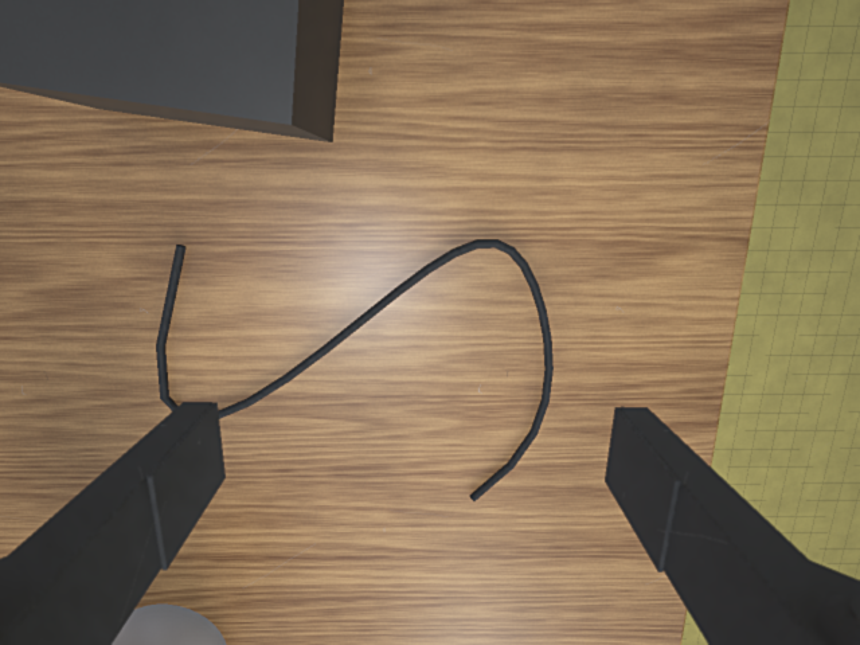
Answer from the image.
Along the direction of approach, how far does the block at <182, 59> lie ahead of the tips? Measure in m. Counting only the direction the gripper points, the block at <182, 59> is ahead of the jaw tips by 0.036 m.
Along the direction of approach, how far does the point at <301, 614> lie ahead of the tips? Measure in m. Counting only the direction the gripper points, the point at <301, 614> is ahead of the jaw tips by 0.083 m.
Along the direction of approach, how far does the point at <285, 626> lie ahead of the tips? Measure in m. Counting only the direction the gripper points, the point at <285, 626> is ahead of the jaw tips by 0.083 m.
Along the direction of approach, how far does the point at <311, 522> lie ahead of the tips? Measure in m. Counting only the direction the gripper points, the point at <311, 522> is ahead of the jaw tips by 0.084 m.
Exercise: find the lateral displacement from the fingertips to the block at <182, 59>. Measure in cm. The TCP must translate sideways to align with the block at <182, 59>, by 5.0 cm to the left.
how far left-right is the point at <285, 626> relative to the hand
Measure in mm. For the fingers to line up with the point at <285, 626>, the hand should shift 58 mm to the left.
